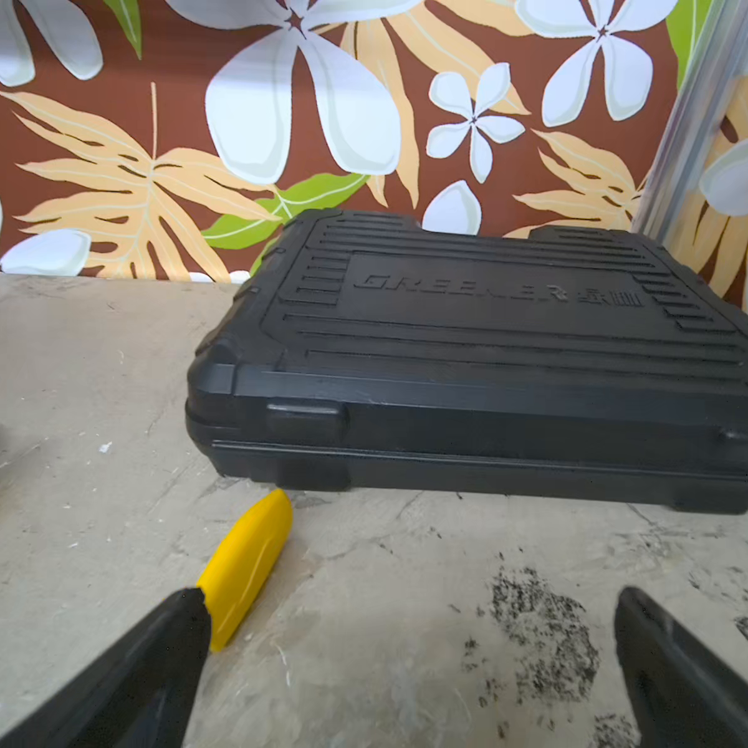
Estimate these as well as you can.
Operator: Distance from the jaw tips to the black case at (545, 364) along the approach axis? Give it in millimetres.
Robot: 150
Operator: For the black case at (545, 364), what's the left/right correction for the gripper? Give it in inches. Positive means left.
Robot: -3.0
